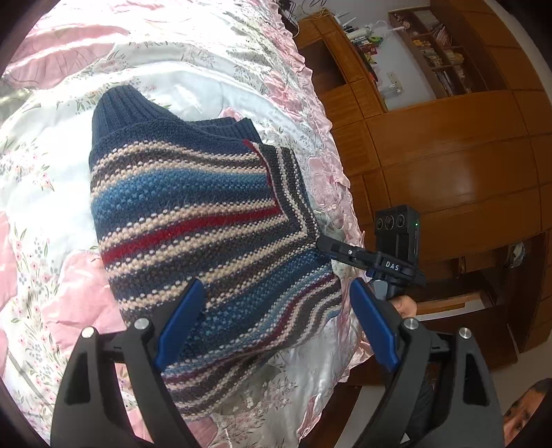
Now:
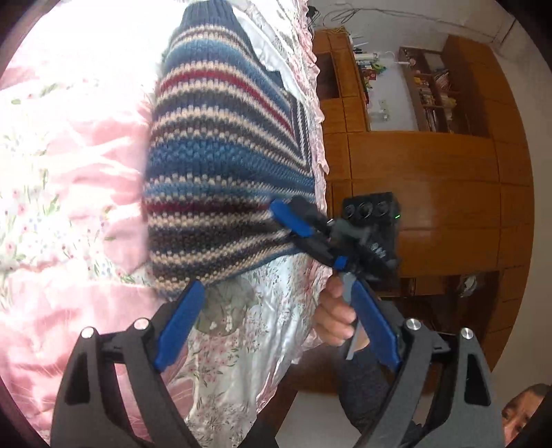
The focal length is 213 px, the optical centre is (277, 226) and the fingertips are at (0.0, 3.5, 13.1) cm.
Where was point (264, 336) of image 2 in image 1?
[293, 391]
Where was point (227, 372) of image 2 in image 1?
[256, 430]
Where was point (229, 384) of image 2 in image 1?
[260, 437]
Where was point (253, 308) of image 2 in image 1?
[275, 378]
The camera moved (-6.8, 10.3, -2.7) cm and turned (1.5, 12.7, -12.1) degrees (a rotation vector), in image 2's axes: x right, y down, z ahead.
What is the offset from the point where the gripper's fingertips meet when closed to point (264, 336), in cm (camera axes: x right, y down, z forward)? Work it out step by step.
Same point in image 1: (293, 391)
Lens distortion: too large to triangulate
Depth ≈ 27.1 cm
Right of the camera ≈ -1.8 cm
Down from the camera ≈ 15.5 cm
From the fingertips = (right, down, depth) - fingertips = (-1.8, 15.5, 27.1) - (0.0, 3.5, 13.1) = (-1.8, 12.0, 14.0) cm
Would closing now pinch that exact spot? no
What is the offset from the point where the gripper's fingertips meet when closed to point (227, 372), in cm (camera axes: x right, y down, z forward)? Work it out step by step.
Same point in image 1: (256, 430)
Lens distortion: too large to triangulate
Depth ≈ 18.4 cm
Right of the camera ≈ -5.3 cm
Down from the camera ≈ 15.5 cm
From the fingertips = (right, down, depth) - fingertips = (-5.3, 15.5, 18.4) - (0.0, 3.5, 13.1) = (-5.3, 12.0, 5.3) cm
Would closing now pinch that exact spot? no
